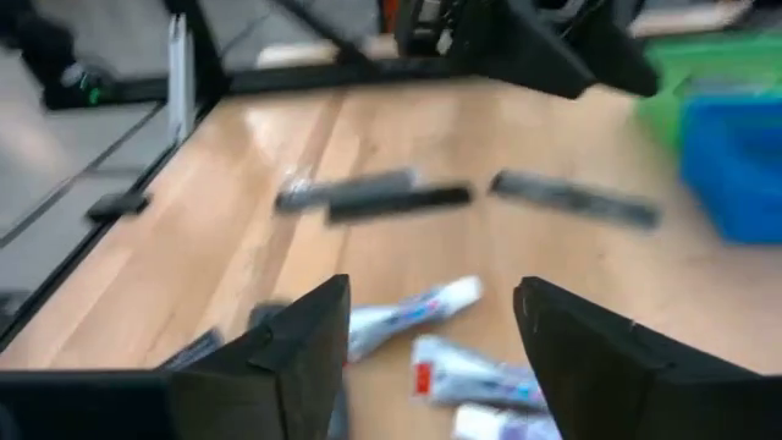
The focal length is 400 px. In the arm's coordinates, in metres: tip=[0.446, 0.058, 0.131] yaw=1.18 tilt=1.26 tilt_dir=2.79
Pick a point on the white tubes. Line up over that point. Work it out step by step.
White tubes: at (416, 311)
Spot straight below the gripper: below the image
Error right in the image ≈ -0.010 m
Error up in the image ≈ 0.075 m
Image right, in the arm's axes = (cos(yaw), sin(yaw)) = (cos(1.18), sin(1.18)) = (0.381, 0.925)
Image up, in the arm's axes = (-sin(yaw), cos(yaw)) = (-0.925, 0.381)
Move = error right × image right + error up × image up = -0.010 × (0.381, 0.925) + 0.075 × (-0.925, 0.381) = (-0.073, 0.019) m
Goal = tip + move = (0.446, 0.058) + (-0.073, 0.019) = (0.373, 0.077) m
Distance to move = √((-0.073)² + 0.019²) = 0.075 m
Already lined up (within 0.02 m)? 0.075 ≥ 0.02, so no
